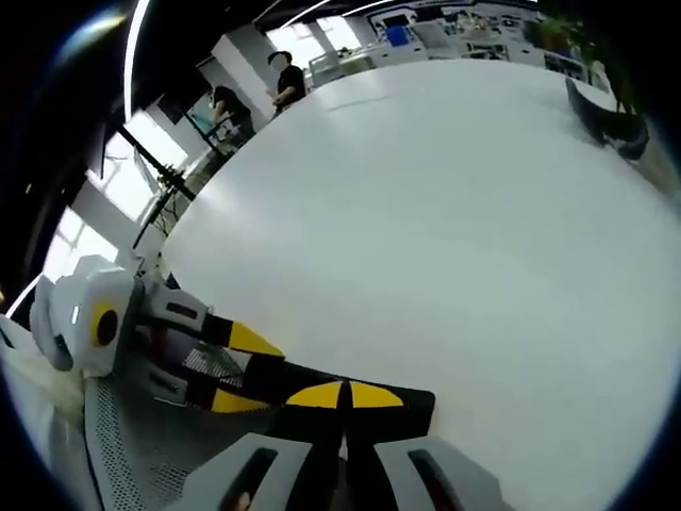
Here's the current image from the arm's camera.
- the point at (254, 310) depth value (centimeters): 22.0
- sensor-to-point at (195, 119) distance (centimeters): 120.5
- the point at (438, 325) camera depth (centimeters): 13.6
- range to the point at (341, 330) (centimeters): 16.6
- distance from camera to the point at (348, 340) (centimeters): 16.0
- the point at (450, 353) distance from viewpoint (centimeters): 12.3
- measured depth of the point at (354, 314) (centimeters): 16.8
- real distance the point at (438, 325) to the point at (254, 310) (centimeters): 17.6
